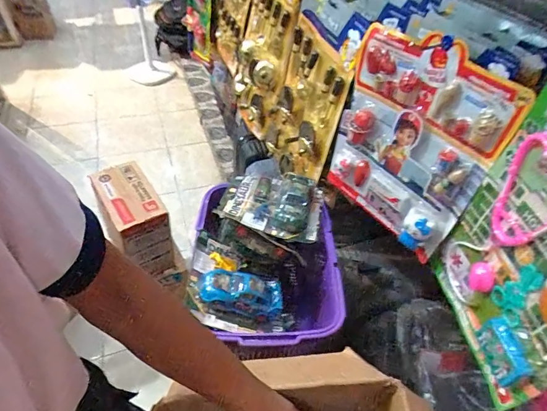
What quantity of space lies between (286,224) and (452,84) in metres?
0.395

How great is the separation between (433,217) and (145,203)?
814mm

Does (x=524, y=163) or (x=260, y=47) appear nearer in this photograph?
(x=524, y=163)

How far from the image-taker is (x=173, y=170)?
2266 millimetres

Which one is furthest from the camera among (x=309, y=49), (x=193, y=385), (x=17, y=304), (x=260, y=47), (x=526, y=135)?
(x=260, y=47)

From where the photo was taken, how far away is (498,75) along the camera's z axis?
0.515 metres

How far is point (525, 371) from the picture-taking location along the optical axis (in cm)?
50.7

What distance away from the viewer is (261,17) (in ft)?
3.565

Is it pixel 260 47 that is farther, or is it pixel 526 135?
pixel 260 47

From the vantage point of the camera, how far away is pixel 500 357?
541 mm

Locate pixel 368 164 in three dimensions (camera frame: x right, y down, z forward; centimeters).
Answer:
(20.3, -8.8, 76.9)

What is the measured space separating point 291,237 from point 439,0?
0.524 metres

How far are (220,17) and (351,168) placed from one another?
941mm

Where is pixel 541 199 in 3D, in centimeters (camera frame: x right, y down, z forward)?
(35.5, -0.9, 47.8)

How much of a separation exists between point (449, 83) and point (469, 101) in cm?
4.2

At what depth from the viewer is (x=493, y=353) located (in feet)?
1.812

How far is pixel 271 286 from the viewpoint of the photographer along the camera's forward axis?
27.98 inches

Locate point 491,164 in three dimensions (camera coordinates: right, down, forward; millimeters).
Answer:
(334, -62, 552)

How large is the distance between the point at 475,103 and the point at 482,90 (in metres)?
0.021

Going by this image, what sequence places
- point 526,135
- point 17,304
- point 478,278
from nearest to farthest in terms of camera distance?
point 17,304, point 526,135, point 478,278

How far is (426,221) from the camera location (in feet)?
2.185

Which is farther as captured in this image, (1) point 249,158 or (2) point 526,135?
(1) point 249,158

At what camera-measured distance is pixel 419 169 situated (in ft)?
2.165
